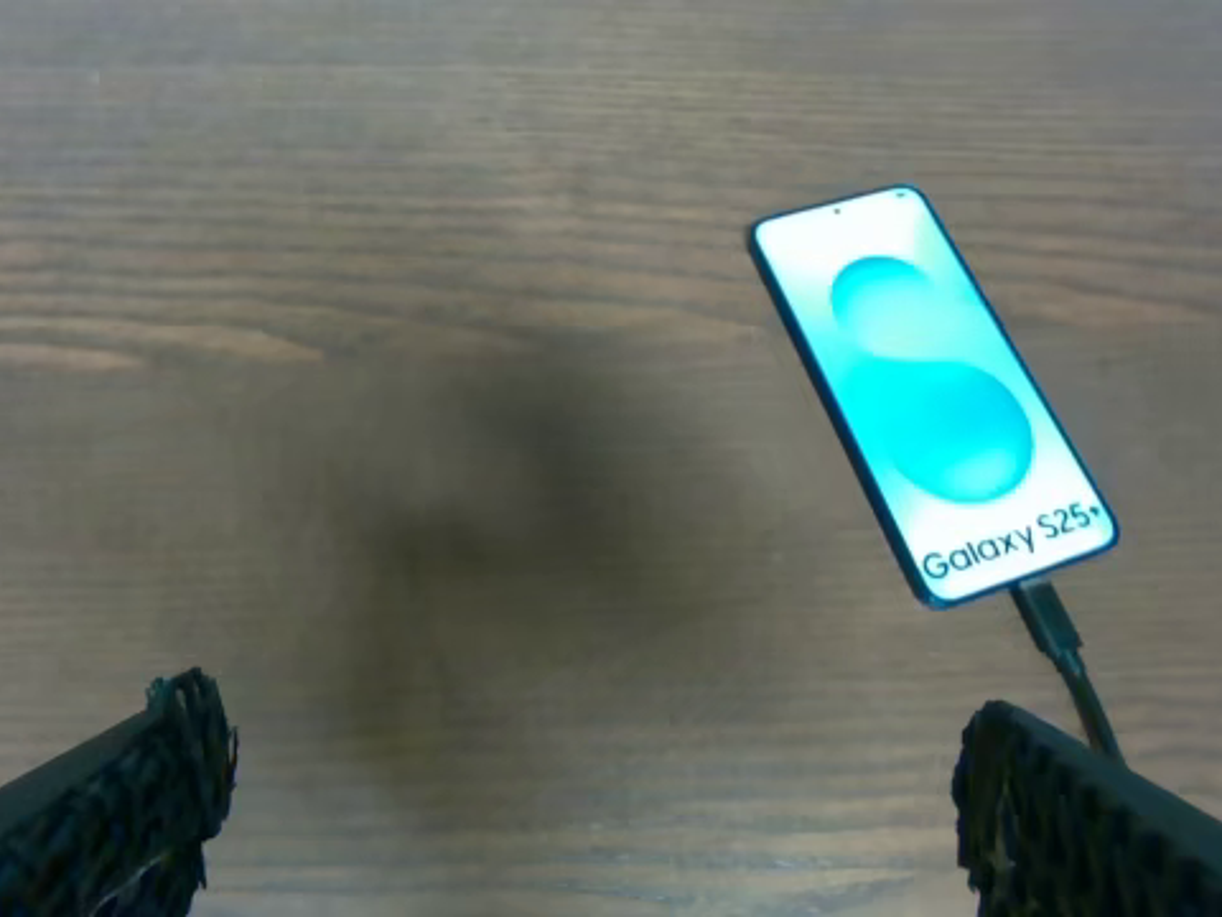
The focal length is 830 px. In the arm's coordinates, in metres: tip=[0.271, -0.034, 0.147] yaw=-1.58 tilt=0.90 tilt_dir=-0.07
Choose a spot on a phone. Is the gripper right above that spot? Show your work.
Phone: pixel (981, 487)
Going straight down, the gripper lands at: (546, 809)
Offset right in the picture ≈ 0.145 m
Offset up in the picture ≈ 0.103 m
Picture right, in the arm's axes = (cos(yaw), sin(yaw)) = (cos(-1.58), sin(-1.58)) = (-0.009, -1.000)
Picture up, in the arm's axes = (-sin(yaw), cos(yaw)) = (1.000, -0.009)
Move = offset right × picture right + offset up × picture up = 0.145 × (-0.009, -1.000) + 0.103 × (1.000, -0.009) = (0.102, -0.146) m
New position = tip + move = (0.271, -0.034) + (0.102, -0.146) = (0.373, -0.180) m
Distance to move = √(0.102² + (-0.146)²) = 0.178 m
Lined up (within 0.02 m)? 0.178 ≥ 0.02, so no
